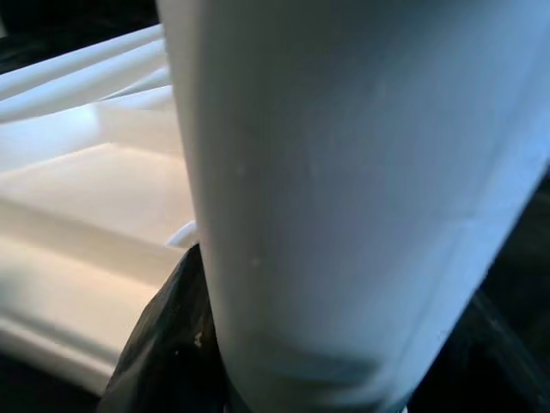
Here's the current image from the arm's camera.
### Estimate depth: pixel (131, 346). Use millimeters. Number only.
60

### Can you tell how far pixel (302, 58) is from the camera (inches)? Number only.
1.6

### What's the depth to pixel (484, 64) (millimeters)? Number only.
42

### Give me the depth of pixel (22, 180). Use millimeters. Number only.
194

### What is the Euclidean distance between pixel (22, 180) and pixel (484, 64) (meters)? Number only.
0.228

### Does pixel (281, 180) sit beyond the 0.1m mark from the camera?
nope

